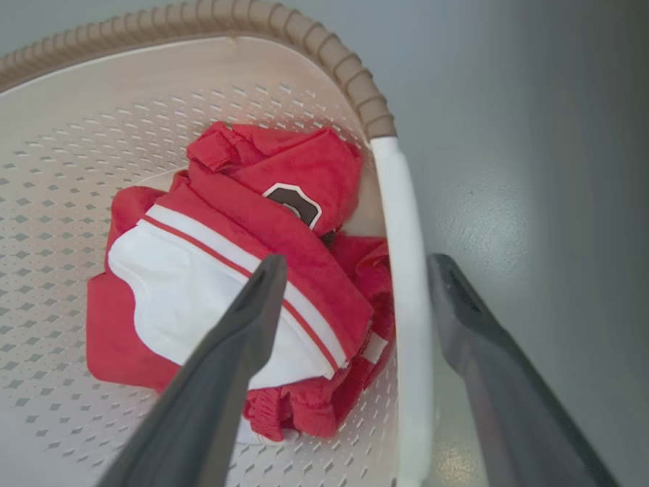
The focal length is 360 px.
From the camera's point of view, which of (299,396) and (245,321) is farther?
(299,396)

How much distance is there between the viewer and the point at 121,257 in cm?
21.0

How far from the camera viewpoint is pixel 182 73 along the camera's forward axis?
16.4 centimetres

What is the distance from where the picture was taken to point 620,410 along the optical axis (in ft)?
0.649

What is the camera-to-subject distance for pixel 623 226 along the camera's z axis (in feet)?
0.630

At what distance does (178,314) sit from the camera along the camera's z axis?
0.678ft

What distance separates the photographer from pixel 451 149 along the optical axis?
221 millimetres

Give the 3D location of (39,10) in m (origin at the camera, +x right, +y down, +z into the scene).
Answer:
(-0.288, -0.236, 0.354)

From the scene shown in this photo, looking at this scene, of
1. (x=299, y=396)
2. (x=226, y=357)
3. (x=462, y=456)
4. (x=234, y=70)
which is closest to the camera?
(x=226, y=357)

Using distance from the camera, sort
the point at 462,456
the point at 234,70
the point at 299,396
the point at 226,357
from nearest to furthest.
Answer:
the point at 226,357, the point at 234,70, the point at 299,396, the point at 462,456

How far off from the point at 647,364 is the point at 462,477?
0.132 m

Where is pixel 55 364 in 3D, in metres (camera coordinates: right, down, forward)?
(-0.184, 0.083, 0.250)

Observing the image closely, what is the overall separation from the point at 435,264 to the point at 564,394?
0.180m

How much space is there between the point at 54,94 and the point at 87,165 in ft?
0.203

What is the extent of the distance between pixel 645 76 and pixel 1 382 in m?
0.424

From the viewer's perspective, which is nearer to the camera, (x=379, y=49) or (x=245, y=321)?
(x=245, y=321)

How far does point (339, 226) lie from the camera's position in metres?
0.203

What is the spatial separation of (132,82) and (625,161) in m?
0.268

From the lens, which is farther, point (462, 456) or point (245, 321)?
point (462, 456)

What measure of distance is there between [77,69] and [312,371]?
18.2 cm

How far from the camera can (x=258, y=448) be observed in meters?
0.205

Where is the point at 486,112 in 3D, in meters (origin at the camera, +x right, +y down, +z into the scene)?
(0.101, -0.081, 0.214)

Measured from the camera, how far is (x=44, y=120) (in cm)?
20.0
